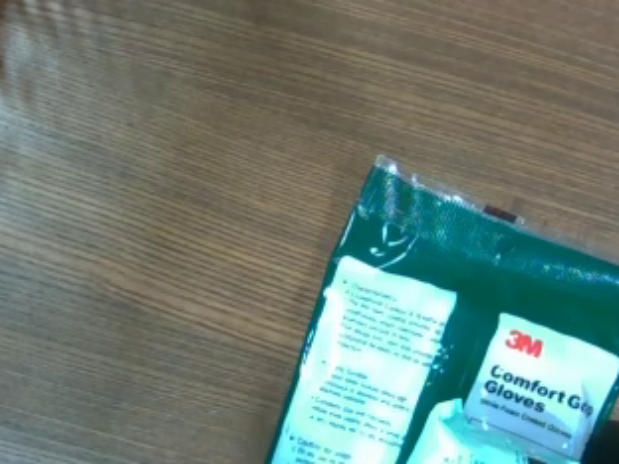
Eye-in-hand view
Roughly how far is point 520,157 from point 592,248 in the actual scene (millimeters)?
52
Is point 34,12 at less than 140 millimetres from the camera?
no
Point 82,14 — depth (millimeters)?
280
